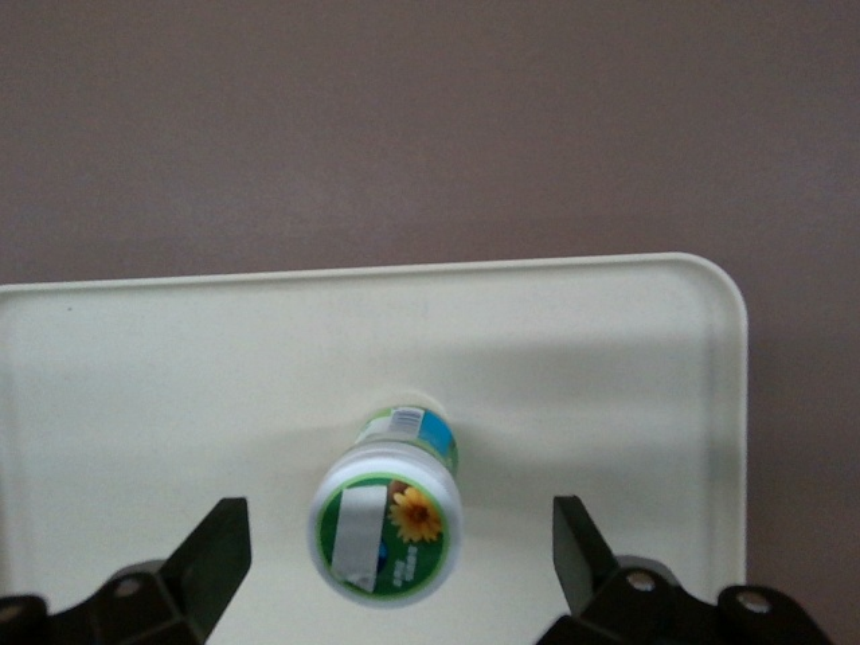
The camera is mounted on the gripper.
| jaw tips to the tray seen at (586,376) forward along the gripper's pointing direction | 0.10 m. |
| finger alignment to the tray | Right by 0.08 m, up by 0.01 m. |
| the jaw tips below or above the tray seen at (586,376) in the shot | Below. |
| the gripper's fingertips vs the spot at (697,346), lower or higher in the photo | Lower. |
